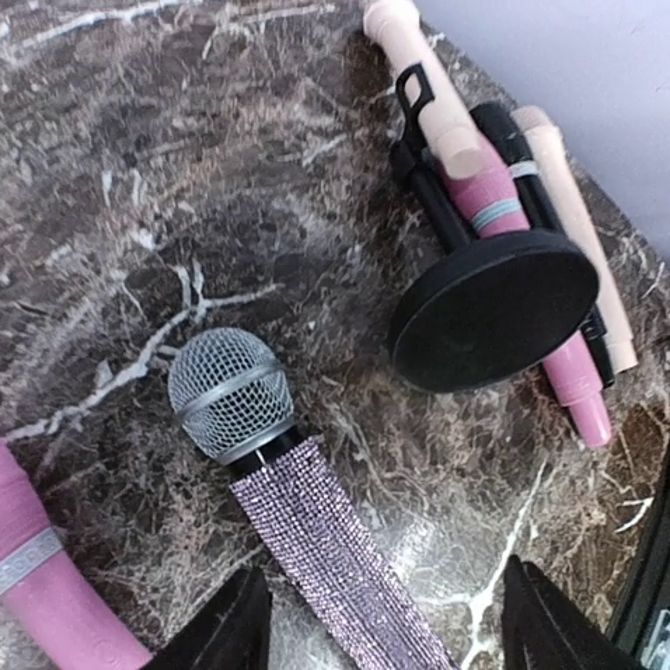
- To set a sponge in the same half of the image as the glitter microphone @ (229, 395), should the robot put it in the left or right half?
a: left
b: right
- a
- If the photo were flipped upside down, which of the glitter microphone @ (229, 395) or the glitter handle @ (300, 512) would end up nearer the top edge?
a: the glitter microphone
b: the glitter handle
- b
